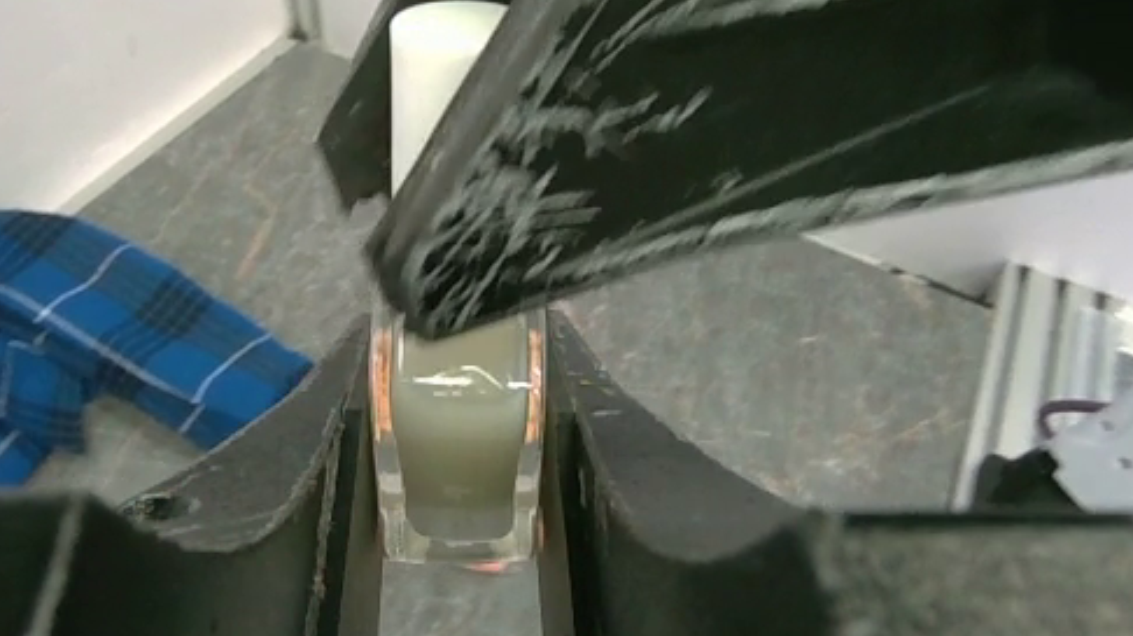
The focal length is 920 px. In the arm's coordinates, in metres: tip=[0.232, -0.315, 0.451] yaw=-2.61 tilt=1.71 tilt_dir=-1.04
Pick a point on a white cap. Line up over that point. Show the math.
White cap: pixel (444, 73)
Spot straight below the gripper: (464, 334)
Gap right in the picture ≈ -0.003 m
Gap up in the picture ≈ -0.013 m, after correcting for the viewing angle (in raw pixels, the point is above the landing spot)
Picture right, in the arm's axes = (cos(yaw), sin(yaw)) = (cos(-2.61), sin(-2.61)) = (-0.862, -0.507)
Picture up, in the arm's axes = (-sin(yaw), cos(yaw)) = (0.507, -0.862)
Move = gap right * picture right + gap up * picture up = -0.003 * (-0.862, -0.507) + (-0.013) * (0.507, -0.862) = (-0.004, 0.013) m
Target = tip + move = (0.232, -0.315) + (-0.004, 0.013) = (0.228, -0.302) m
Distance to move = sqrt((-0.004)^2 + 0.013^2) = 0.014 m
Lined up to begin with (within 0.02 m)? 0.014 < 0.02, so yes
